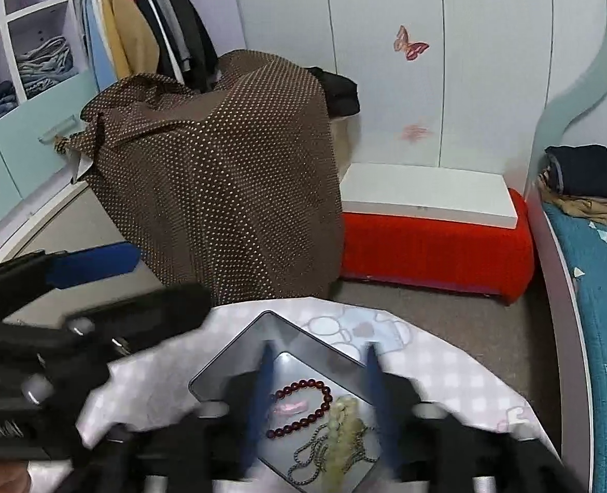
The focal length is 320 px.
Camera-wise, pixel [94, 176] or pixel [419, 234], which is closer?
=> pixel [94, 176]
If I'm looking through this camera, how far away is pixel [240, 159] in meters?
=> 0.63
depth from camera for pixel [470, 22]
Give it in meters.
=> 0.78
